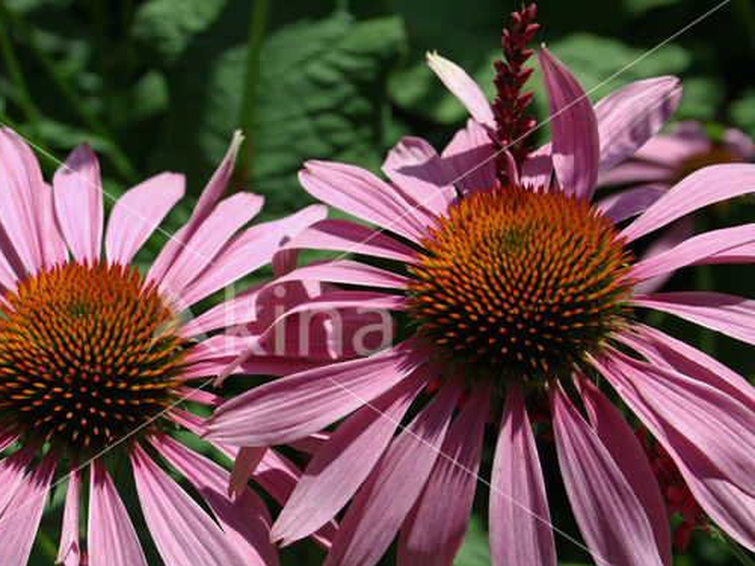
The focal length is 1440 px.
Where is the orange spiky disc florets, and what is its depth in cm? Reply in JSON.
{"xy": [520, 284], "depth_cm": 23.4}
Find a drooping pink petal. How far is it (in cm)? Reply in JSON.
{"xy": [610, 518], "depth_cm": 20.9}
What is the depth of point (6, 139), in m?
0.275
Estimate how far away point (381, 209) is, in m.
0.250
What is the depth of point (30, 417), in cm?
24.8
